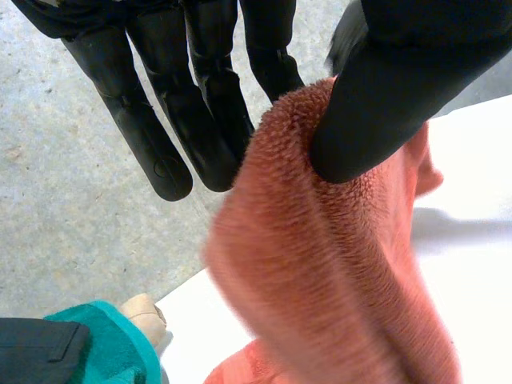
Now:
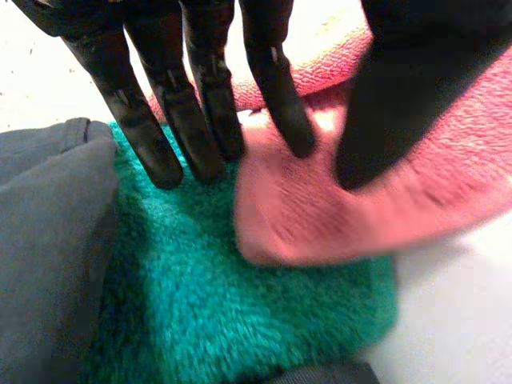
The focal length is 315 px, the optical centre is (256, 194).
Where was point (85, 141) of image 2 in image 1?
[64, 355]
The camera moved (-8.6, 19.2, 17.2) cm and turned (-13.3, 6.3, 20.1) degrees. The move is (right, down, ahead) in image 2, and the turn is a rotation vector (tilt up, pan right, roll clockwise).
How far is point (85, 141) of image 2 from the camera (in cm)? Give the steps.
Match in image 1: (64, 355)
Lens distortion: small
Without the rotation = (64, 355) rotated by (13.3, -6.3, -20.1) degrees = (92, 336)
Disparity in y = 336 - 141 = 195 px
Pixels from centre = 336 - 194 = 142 px
Depth = (focal length * move down - pixels from centre * move ahead) / disparity = (315 * 19.2 - 142 * 17.2) / 195 = (6048 - 2442.4) / 195 = 3605.6 / 195 = 18.5 cm
